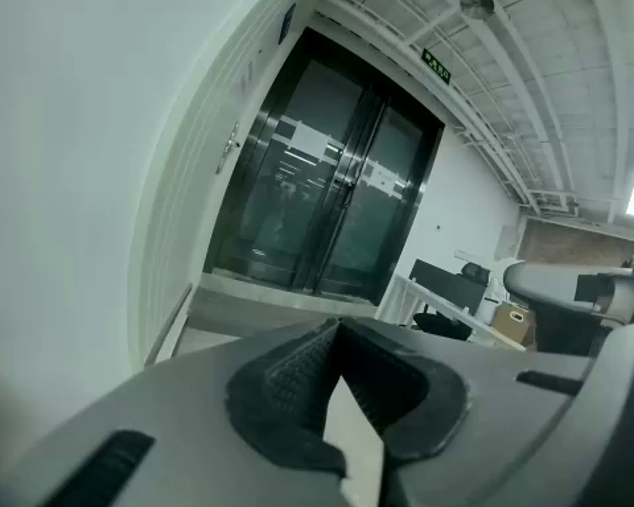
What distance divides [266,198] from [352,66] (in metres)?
1.56

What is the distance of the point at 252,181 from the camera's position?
158.8cm

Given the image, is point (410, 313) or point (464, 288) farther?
point (410, 313)

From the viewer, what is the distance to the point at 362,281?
88.09 inches

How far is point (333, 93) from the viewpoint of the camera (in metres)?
1.50

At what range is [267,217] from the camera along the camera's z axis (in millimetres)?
1731

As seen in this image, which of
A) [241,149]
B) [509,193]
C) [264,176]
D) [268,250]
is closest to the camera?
[241,149]

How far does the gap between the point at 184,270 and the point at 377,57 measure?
243.9cm

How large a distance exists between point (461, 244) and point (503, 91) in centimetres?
200.9

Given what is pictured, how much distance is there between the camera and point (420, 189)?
1.95 metres

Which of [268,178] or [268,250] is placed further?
[268,250]

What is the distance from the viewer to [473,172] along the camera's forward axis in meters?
2.09

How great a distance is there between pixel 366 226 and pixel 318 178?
27.92 inches

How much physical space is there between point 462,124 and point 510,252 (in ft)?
9.18

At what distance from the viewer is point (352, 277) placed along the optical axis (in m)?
2.18

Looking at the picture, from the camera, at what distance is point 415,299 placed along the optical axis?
6.942 feet

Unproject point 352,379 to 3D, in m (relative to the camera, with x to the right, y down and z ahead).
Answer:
(0.017, 0.067, 0.098)

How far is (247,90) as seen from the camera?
33.38 inches

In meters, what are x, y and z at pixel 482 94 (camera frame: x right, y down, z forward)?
(1.620, -1.525, 1.173)

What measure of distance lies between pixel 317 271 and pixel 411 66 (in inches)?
86.04

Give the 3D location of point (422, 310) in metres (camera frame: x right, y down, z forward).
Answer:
(1.240, 0.725, 2.194)

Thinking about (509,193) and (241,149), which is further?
(509,193)

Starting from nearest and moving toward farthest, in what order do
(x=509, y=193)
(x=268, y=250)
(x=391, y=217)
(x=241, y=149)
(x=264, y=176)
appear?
(x=241, y=149), (x=264, y=176), (x=268, y=250), (x=391, y=217), (x=509, y=193)
